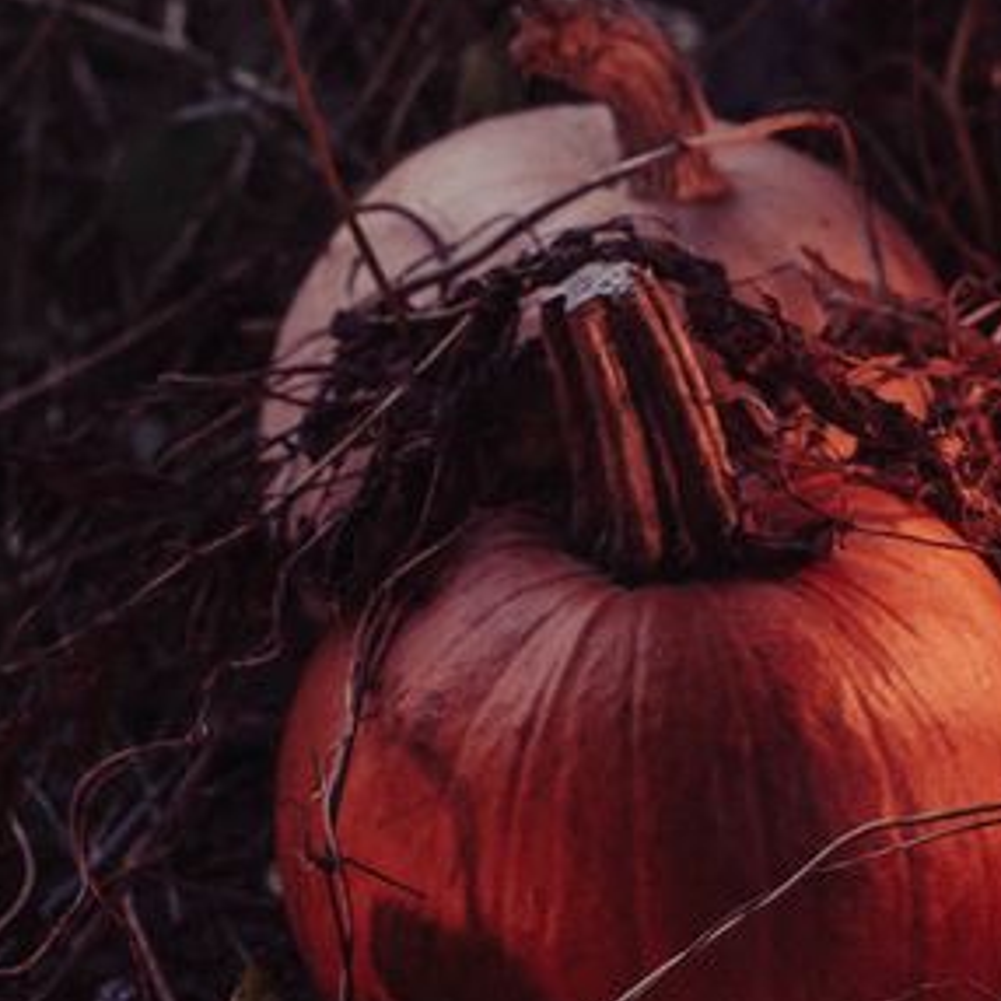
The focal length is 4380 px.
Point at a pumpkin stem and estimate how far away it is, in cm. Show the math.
Pixel: (638, 428)
Endpoints: (596, 264), (677, 575)
Size in the image = √((677 − 596)² + (575 − 264)²) = 321 px
Real size ≈ 7.1 cm
Distance from the camera = focal length × real size / size in the image = 4380 × 7.1 / 321 = 96.9 cm
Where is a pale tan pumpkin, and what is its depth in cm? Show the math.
Pixel: (568, 190)
Endpoints: (288, 309), (834, 169)
Size in the image = √((834 − 288)² + (309 − 169)²) = 564 px
Real size ≈ 14.2 cm
Distance from the camera = focal length × real size / size in the image = 4380 × 14.2 / 564 = 110.3 cm
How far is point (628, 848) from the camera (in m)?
0.94
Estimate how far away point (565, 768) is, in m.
0.94
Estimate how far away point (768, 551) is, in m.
0.98
